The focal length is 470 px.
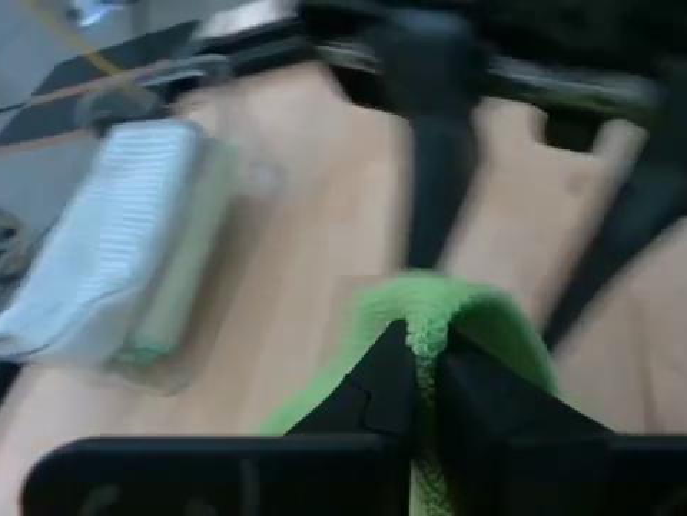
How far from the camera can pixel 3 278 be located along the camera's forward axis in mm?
2280

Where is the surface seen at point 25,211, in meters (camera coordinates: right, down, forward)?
(-1.691, -0.247, 2.586)

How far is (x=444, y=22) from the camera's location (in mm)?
126

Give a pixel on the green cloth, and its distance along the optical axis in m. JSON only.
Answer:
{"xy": [454, 308], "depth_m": 0.093}

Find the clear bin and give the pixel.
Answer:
[118, 273]

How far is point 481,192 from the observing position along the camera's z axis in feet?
1.080

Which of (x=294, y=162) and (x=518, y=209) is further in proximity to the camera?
(x=294, y=162)

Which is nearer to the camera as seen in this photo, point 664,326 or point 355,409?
point 355,409

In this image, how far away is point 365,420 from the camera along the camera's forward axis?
2.40 inches

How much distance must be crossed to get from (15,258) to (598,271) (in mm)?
2779

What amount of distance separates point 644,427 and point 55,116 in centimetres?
364.0

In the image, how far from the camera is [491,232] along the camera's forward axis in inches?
12.09

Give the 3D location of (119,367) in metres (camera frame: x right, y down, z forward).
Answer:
(-0.182, 0.090, 0.390)

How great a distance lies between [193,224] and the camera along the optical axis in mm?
361

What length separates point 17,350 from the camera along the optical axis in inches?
11.57

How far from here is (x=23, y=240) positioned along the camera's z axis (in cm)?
241.7

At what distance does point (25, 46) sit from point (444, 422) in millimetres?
5123

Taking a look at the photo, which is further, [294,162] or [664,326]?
[294,162]

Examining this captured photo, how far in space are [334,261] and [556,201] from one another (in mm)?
163
